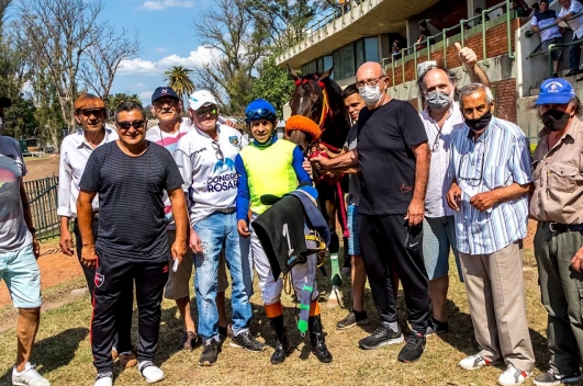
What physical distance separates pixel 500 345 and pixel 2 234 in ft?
11.3

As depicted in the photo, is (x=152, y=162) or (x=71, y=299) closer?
(x=152, y=162)

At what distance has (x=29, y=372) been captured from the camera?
14.2 ft

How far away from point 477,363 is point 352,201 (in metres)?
1.61

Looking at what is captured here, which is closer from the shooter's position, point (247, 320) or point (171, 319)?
point (247, 320)

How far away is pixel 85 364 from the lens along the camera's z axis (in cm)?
474

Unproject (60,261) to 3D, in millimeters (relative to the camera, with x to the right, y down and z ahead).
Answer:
(-4063, 1210, 10518)

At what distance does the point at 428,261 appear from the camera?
4.51 meters

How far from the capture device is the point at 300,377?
4.14 m

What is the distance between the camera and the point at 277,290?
4.38 m

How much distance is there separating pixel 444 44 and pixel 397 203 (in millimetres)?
13910

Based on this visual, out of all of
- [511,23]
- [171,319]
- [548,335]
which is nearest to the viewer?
[548,335]

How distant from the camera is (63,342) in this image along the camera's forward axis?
5.36 m

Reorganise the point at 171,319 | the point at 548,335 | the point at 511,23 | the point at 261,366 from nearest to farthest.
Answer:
the point at 548,335 → the point at 261,366 → the point at 171,319 → the point at 511,23

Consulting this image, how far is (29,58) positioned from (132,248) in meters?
46.6

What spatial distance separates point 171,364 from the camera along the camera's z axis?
4573 mm

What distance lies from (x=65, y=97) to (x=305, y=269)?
44.3m

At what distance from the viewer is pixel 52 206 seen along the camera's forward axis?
1383cm

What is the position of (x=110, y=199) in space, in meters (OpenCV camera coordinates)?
(-1.24, 0.04, 4.05)

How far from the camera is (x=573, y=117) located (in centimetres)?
335

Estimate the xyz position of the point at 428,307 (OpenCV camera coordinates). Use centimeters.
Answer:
(102, 85, 431)

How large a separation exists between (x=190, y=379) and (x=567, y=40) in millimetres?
10456

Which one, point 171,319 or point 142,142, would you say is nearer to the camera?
point 142,142
